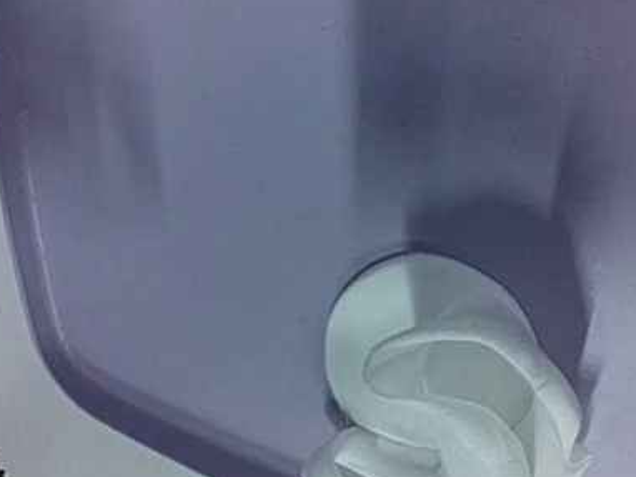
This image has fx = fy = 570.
Operator: Give me the depth of the point at (420, 314). Answer in cm. Write numbers in words.
Robot: fifteen centimetres
Operator: Give me the depth of the point at (240, 34). Answer in cm. Write numbers in words.
Robot: fourteen centimetres
Operator: Give me the depth of the point at (450, 462). Answer in cm. Write numbers in words.
Robot: fifteen centimetres
Operator: Give me the depth of the point at (150, 294). Answer in cm. Write numbers in words.
Robot: twenty centimetres
Operator: Give me the depth of the point at (342, 144). Answer in cm. Write numbers in words.
Robot: fourteen centimetres
Operator: Give me the depth of the point at (10, 301). Answer in cm. Write numbers in words.
Robot: twenty-six centimetres
